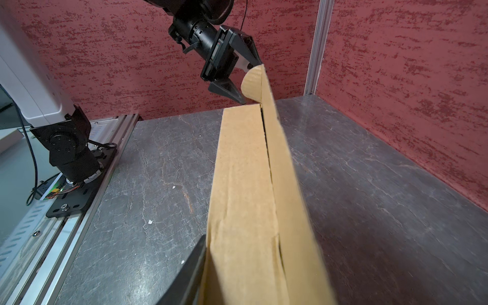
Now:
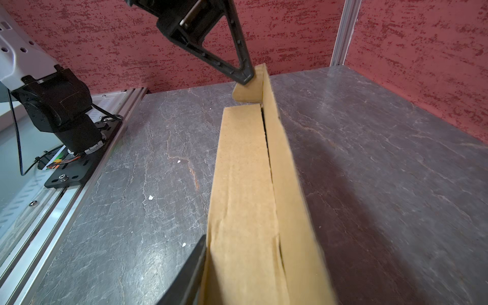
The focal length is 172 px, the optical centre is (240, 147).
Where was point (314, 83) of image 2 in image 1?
[290, 111]
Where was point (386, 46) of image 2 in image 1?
[345, 82]
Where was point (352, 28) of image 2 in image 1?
[319, 65]
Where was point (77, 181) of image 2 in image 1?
[78, 210]
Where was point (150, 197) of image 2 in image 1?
[150, 222]
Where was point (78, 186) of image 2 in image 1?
[79, 214]
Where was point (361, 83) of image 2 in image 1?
[328, 112]
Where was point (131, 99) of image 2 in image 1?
[123, 126]
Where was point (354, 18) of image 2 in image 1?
[321, 57]
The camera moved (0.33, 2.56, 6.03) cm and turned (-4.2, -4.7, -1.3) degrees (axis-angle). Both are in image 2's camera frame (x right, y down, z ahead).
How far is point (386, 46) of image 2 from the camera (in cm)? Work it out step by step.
Match in image 1: (345, 82)
Lens distortion: small, but non-square pixels can throw off triangulation
Estimated depth ≈ 48.7 cm
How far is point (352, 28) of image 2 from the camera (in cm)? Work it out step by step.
Match in image 1: (319, 65)
Lens distortion: small, but non-square pixels can throw off triangulation
Estimated depth ≈ 58.9 cm
